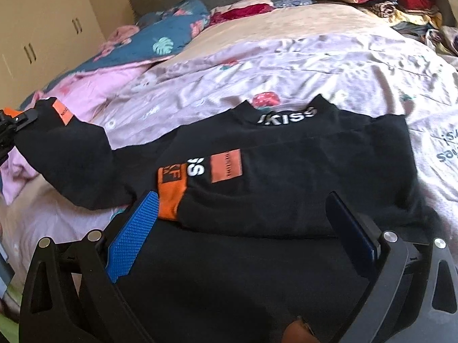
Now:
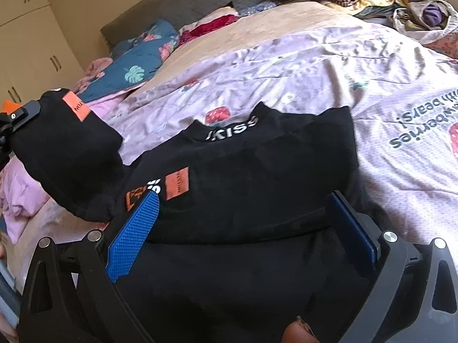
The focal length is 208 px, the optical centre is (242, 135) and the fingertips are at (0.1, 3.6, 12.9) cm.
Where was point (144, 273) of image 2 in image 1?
[182, 268]
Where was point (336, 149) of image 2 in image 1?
[398, 154]
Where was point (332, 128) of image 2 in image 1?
[393, 133]
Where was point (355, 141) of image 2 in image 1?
[411, 149]
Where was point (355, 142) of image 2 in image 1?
[411, 150]
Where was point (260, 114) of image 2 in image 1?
[319, 107]
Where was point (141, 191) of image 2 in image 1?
[177, 169]
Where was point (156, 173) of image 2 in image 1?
[198, 152]
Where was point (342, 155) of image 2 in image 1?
[404, 160]
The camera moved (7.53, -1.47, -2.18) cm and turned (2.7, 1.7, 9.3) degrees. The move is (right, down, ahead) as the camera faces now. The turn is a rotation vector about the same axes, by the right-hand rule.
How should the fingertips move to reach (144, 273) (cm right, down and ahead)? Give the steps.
In image 1: (182, 268)
Lens distortion: too large to triangulate
Estimated depth ≈ 18.3 cm
Right of the camera ≈ -11.6 cm
Down from the camera ≈ 16.4 cm
Offset = (right, down, depth) − fingertips = (-11.6, 16.4, 18.3) − (0.1, 3.6, 12.9) = (-11.7, 12.8, 5.4) cm
Would the fingertips close on that exact spot? no
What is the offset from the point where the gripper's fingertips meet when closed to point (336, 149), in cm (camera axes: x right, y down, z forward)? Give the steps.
In image 1: (398, 154)
Lens distortion: too large to triangulate
Estimated depth ≈ 22.9 cm
Right of the camera ≈ 11.2 cm
Down from the camera ≈ 1.7 cm
Offset = (right, down, depth) − fingertips = (11.2, 1.7, 22.9) − (0.1, 3.6, 12.9) = (11.1, -1.9, 10.0) cm
Would the fingertips close on that exact spot? no
